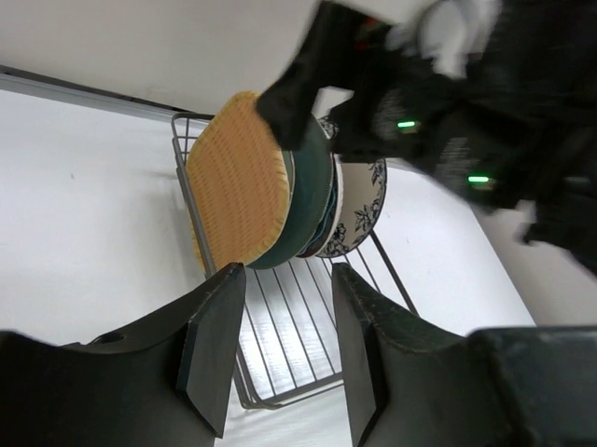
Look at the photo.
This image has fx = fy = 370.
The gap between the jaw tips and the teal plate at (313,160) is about 11.7 in.
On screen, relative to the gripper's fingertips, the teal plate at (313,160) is higher.
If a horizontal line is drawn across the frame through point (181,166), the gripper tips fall below it.
